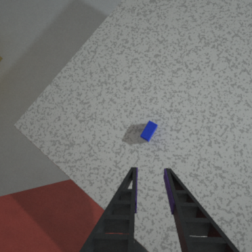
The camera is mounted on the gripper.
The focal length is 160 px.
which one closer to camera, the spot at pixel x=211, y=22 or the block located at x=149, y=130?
the block located at x=149, y=130

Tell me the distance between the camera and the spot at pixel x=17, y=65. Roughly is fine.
151 cm

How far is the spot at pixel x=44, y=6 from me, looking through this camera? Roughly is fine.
161 cm

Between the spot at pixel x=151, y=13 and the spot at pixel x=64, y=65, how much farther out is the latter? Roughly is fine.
96 cm

